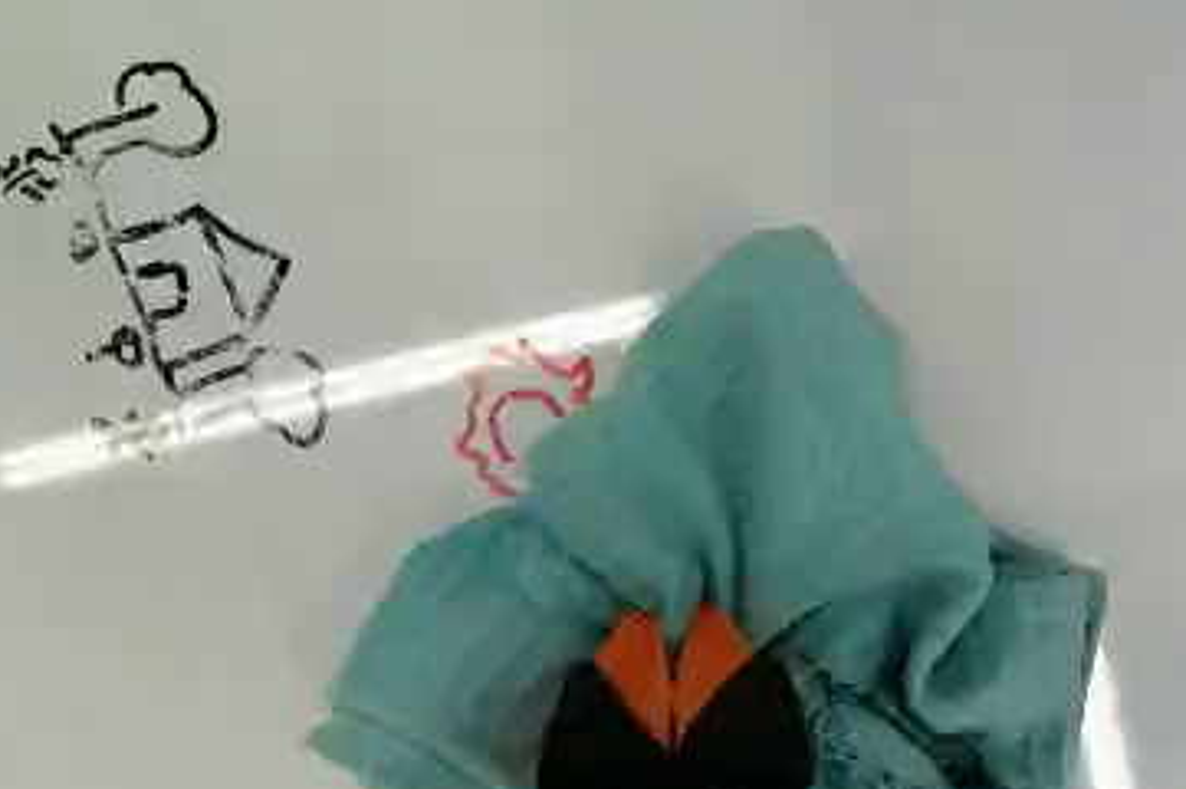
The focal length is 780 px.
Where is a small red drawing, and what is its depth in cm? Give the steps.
Location: (527, 389)
Endpoints: (470, 465), (550, 356)
Span in pixels = √((550 − 470)² + (465 − 356)²) = 135 px
Real span ≈ 3.7 cm
Distance = focal length × real span ÷ span in pixels = 780 × 3.7 ÷ 135 = 21.4 cm
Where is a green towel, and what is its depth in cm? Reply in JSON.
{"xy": [753, 471], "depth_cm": 20.2}
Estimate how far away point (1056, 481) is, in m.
0.219
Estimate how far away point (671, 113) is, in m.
0.213
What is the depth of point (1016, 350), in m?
0.217
